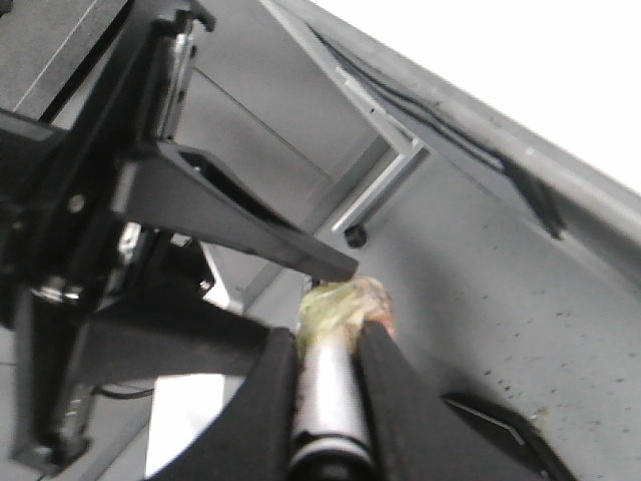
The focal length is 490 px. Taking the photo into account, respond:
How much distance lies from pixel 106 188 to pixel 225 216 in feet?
0.133

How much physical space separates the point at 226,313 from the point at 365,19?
0.890 feet

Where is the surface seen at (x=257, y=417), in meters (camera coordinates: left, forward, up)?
(0.010, 0.076, -0.029)

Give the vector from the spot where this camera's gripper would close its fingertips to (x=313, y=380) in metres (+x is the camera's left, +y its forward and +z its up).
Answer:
(0.003, -0.027, 0.004)

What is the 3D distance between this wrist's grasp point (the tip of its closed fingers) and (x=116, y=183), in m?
0.084

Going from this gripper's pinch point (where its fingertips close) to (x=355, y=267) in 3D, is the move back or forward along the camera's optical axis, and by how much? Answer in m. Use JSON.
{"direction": "forward", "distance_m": 0.032}

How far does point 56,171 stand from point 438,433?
0.418 feet

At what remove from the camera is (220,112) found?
1148 millimetres

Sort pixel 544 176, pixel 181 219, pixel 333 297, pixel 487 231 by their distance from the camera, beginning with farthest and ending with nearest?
pixel 487 231
pixel 544 176
pixel 181 219
pixel 333 297

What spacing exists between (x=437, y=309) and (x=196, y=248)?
1.029 meters

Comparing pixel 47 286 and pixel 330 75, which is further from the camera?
pixel 330 75

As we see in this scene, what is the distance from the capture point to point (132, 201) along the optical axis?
0.482ft

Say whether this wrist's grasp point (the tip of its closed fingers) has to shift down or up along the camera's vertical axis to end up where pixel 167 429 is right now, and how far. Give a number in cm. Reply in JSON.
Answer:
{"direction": "down", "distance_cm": 16.9}

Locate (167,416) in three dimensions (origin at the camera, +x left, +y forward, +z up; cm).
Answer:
(16.0, 50.5, -19.0)

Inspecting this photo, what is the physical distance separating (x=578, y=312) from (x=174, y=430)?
0.824 metres

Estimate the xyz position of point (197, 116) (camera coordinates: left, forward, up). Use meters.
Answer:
(0.292, 1.133, 0.261)

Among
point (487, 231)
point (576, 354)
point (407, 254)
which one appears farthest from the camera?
point (407, 254)

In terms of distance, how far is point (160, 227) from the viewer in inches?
5.95

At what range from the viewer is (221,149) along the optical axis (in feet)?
4.000

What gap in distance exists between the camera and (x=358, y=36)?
36.7cm

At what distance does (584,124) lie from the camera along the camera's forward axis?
0.222 metres

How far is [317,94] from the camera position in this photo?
3.862 ft

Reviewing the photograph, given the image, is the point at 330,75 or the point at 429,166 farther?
the point at 429,166

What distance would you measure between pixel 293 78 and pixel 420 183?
46.2 cm

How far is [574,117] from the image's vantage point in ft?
0.739

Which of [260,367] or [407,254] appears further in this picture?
[407,254]

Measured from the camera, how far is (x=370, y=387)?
0.087 metres
